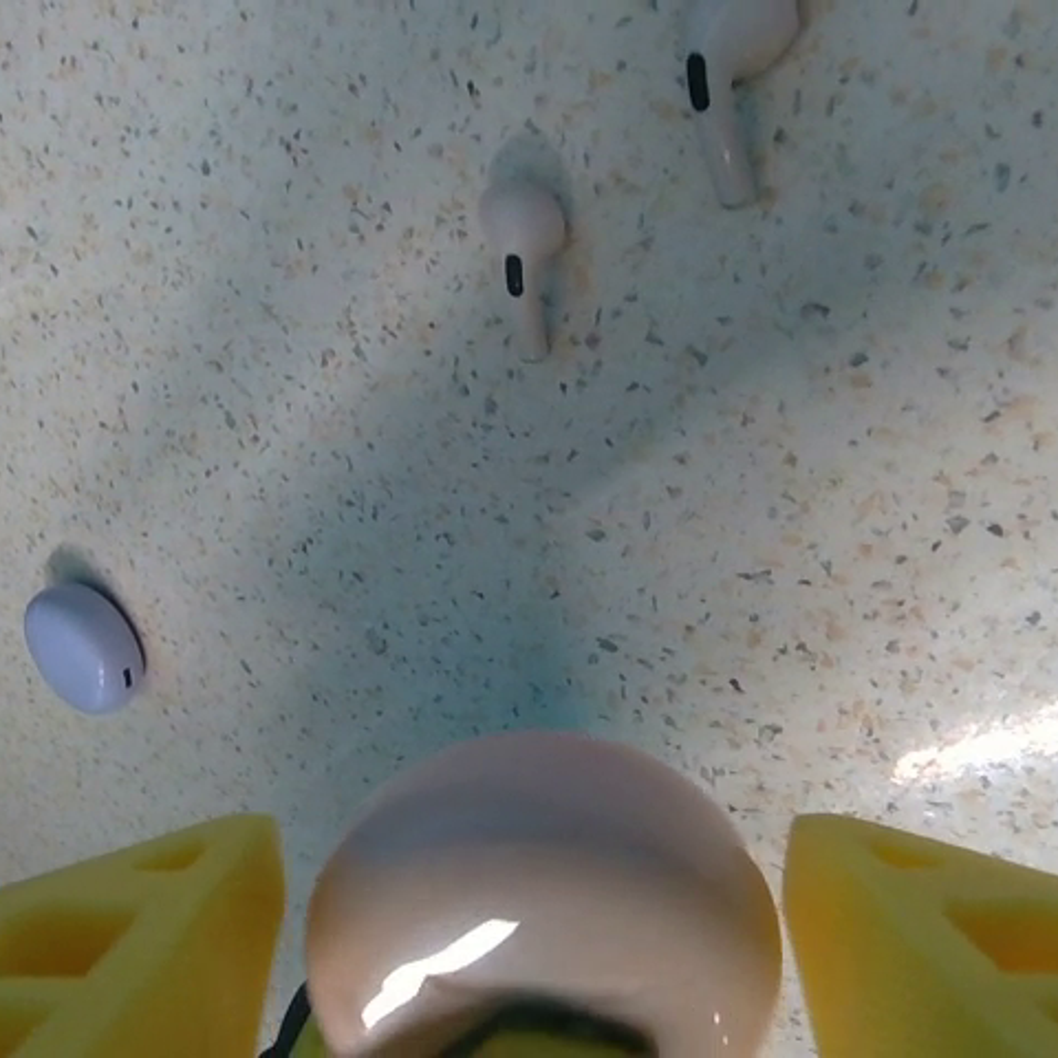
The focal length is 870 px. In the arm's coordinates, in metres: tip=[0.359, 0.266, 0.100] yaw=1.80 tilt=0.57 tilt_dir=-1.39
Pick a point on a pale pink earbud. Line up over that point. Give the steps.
Pale pink earbud: at (741, 38)
Where the gripper would land: (533, 858)
Offset right in the image ≈ -0.012 m, ignoring height (the point only appears right of the landing spot because of the viewpoint)
Offset up in the image ≈ 0.083 m
Image right, in the arm's axes = (cos(yaw), sin(yaw)) = (cos(1.80), sin(1.80)) = (-0.227, 0.974)
Image up, in the arm's axes = (-sin(yaw), cos(yaw)) = (-0.974, -0.227)
Move = offset right · image right + offset up · image up = -0.012 · (-0.227, 0.974) + 0.083 · (-0.974, -0.227) = (-0.078, -0.031) m
Target = tip + move = (0.359, 0.266) + (-0.078, -0.031) = (0.281, 0.235) m
Distance to move = √((-0.078)² + (-0.031)²) = 0.084 m
Lined up already (within 0.02 m)? 0.084 ≥ 0.02, so no
